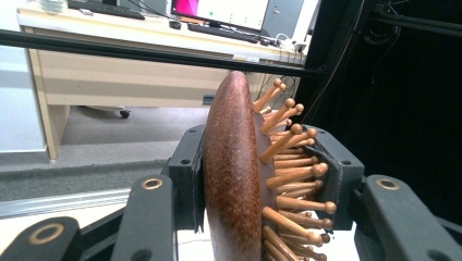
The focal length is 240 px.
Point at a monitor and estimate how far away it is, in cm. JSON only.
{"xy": [240, 13], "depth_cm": 153.4}
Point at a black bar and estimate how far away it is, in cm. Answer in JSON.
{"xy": [16, 39], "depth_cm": 71.1}
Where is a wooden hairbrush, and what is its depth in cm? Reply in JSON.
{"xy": [252, 234], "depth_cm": 6.5}
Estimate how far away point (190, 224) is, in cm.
8.1
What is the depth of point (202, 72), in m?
1.334
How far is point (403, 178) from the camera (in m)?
1.147
